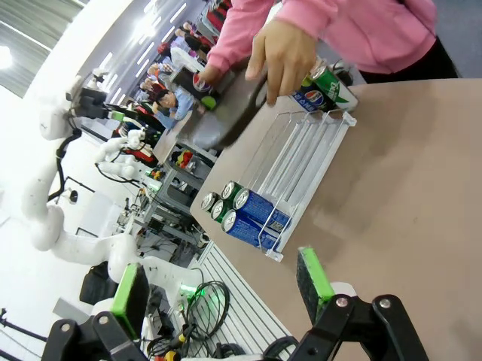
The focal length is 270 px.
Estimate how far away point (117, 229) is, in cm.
268.8
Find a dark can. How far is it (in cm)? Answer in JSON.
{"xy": [231, 188], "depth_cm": 63.7}
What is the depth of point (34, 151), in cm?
340.4
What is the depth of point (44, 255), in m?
3.26
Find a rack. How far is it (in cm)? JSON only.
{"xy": [291, 159], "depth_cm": 74.1}
